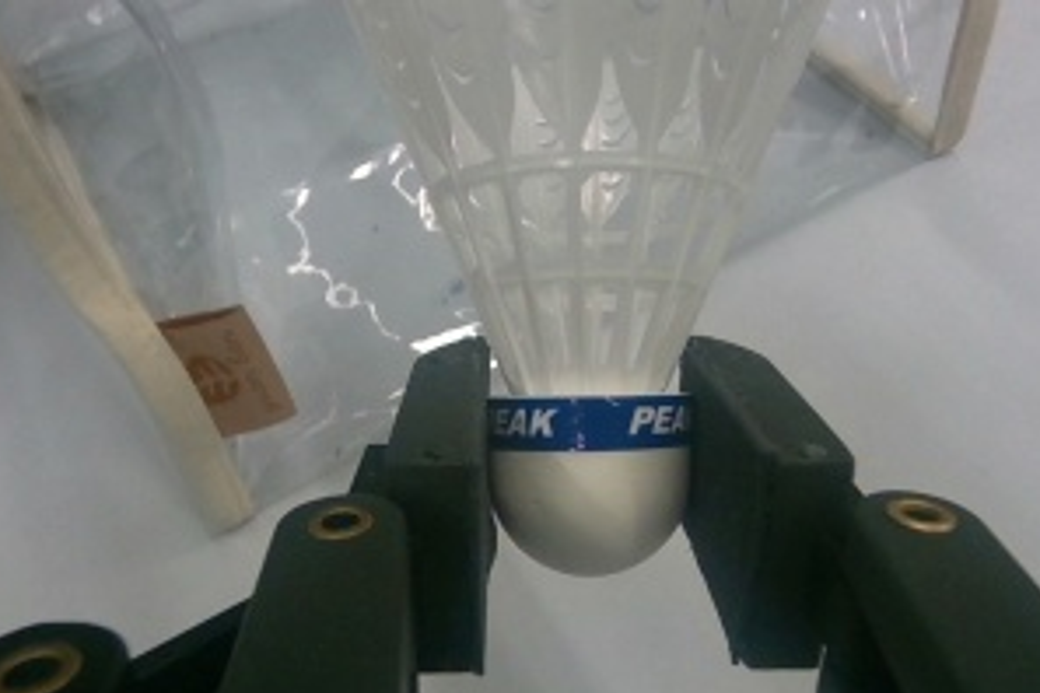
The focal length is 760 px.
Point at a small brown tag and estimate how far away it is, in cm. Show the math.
Pixel: (215, 341)
Opposite edges: (198, 387), (264, 348)
Span in pixels = sqrt((264 - 198)^2 + (387 - 348)^2) = 77 px
Physical span: about 1.7 cm
Distance from the camera = focal length * physical span / span in pixels = 760 * 1.7 / 77 = 16.8 cm
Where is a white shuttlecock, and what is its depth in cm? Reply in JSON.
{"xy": [586, 110], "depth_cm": 8.4}
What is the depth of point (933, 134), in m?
0.237
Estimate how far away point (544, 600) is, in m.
0.176
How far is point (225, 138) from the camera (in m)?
0.258
